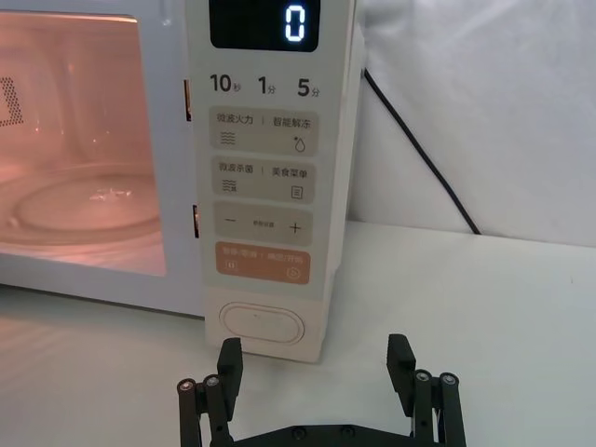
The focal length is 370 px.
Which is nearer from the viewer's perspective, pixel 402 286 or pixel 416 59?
pixel 402 286

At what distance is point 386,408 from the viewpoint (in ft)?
0.771

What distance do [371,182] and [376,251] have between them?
4.21 inches

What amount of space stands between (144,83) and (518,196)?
43.5 centimetres

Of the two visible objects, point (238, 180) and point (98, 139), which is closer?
point (238, 180)

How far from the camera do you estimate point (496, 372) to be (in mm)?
265

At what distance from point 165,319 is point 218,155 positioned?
16.6 cm

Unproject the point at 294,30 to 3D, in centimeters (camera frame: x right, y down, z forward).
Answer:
(-0.1, -8.9, 16.6)

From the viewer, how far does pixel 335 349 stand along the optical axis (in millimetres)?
280

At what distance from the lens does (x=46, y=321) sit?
11.45 inches

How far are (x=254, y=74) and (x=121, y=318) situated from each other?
227 mm

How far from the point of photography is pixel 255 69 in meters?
0.176

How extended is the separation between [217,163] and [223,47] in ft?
0.189

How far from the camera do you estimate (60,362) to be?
10.00 inches

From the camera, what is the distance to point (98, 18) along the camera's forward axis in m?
0.180

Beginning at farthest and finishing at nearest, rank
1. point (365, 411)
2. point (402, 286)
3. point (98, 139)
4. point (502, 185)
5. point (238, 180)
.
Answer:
point (98, 139) > point (502, 185) > point (402, 286) > point (365, 411) > point (238, 180)

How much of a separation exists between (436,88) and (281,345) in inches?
13.23

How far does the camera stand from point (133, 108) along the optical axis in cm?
49.0

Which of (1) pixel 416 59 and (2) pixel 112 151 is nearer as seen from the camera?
(1) pixel 416 59

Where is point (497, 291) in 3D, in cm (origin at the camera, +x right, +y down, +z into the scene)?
(19.8, 6.4, 36.0)

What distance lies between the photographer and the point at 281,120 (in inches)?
7.22

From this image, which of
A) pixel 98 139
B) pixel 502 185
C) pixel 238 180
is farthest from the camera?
pixel 98 139

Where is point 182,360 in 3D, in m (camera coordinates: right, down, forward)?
(-0.082, 0.097, 0.262)
